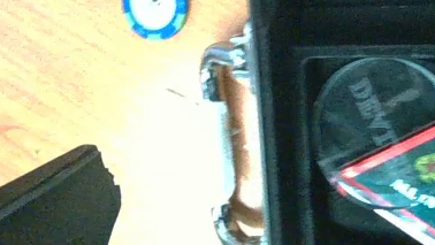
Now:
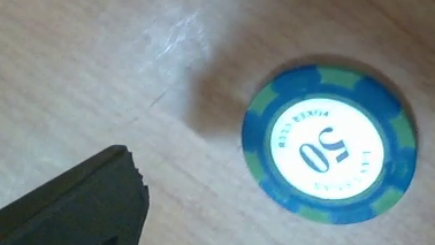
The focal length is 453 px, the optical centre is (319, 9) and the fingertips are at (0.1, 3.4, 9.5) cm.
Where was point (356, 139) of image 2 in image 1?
out of view
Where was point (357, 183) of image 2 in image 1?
[166, 16]
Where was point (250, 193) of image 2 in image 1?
[130, 36]
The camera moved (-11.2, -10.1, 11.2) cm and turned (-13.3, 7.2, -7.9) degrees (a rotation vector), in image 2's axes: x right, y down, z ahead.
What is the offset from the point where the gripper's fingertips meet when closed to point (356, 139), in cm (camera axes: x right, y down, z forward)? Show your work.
In image 1: out of view, so can't triangulate
Depth by eye ~ 9.9 cm
Right of the camera = (x - centre x) * depth / focal length = (356 - 319) * 9.9 / 453 = 0.8 cm
Down from the camera = (y - centre y) * depth / focal length = (139 - 9) * 9.9 / 453 = 2.8 cm
From the fingertips = (right, down, depth) - fingertips = (0.8, 2.8, 9.9) - (0.1, 3.4, 9.5) = (0.7, -0.6, 0.4) cm
If I closed now, would that point be between the fingertips? maybe
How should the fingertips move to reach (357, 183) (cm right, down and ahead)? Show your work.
In image 1: (166, 16)
Lens distortion: small
With the camera's turn undone = (166, 16) rotated by (13.3, -7.2, 7.9) degrees = (102, -120)
Shift in y = -120 - 183 = -303 px
Pixels from centre = -120 - 9 = -129 px
Depth = (focal length * move down - pixels from centre * move ahead) / shift = (453 * (-10.1) - (-129) * 11.2) / (-303) = (-4575.3 - (-1444.8)) / (-303) = -3130.5 / (-303) = 10.3 cm
Right of the camera = (x - centre x) * depth / focal length = (357 - 319) * 10.3 / 453 = 0.9 cm
Down from the camera = (y - centre y) * depth / focal length = (183 - 9) * 10.3 / 453 = 4.0 cm
From the fingertips = (right, down, depth) - fingertips = (0.9, 4.0, 10.3) - (0.1, 3.4, 9.5) = (0.8, 0.6, 0.8) cm
If I closed now, would that point be between the fingertips? maybe
